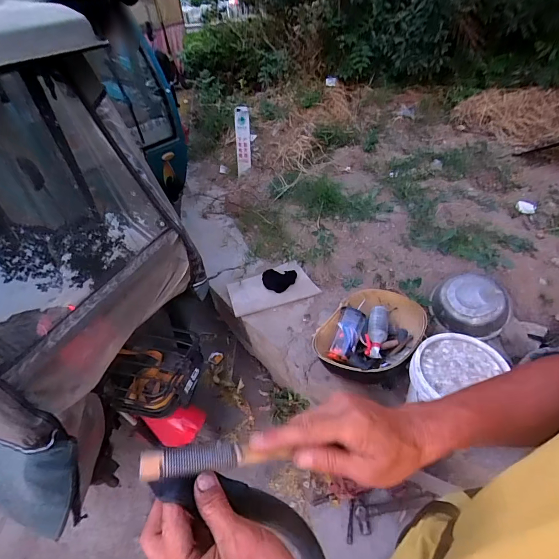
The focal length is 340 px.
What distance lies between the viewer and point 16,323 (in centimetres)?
97.6

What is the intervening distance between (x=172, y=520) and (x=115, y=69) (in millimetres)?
2389

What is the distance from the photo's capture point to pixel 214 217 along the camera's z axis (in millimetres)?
1958

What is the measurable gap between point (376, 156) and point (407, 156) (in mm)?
183

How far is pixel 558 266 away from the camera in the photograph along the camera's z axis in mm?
1264

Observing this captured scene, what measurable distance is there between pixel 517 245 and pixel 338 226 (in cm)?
73.7

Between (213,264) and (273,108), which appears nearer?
(213,264)

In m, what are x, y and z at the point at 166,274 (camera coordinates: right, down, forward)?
(-0.367, -0.017, 1.097)

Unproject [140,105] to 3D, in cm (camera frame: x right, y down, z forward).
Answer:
(-90.9, -114.4, 222.2)

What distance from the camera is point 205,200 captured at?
211.7cm

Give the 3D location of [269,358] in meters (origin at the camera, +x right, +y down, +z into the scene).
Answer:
(-0.041, 0.335, 1.445)

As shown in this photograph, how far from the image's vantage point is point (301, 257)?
161.3cm

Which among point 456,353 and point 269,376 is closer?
point 456,353

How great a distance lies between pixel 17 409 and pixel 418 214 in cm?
157.2

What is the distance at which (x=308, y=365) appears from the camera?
1254 millimetres

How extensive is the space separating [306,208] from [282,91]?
1.285 meters

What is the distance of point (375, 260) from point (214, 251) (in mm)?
802

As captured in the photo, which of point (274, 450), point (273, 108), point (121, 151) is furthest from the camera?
point (273, 108)

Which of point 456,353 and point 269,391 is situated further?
point 269,391

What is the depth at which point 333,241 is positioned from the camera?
1562 millimetres

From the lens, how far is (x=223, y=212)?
1.971 m

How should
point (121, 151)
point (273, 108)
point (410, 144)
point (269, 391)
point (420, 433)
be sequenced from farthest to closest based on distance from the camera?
point (273, 108) → point (410, 144) → point (269, 391) → point (121, 151) → point (420, 433)

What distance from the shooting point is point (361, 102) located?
2.560 metres
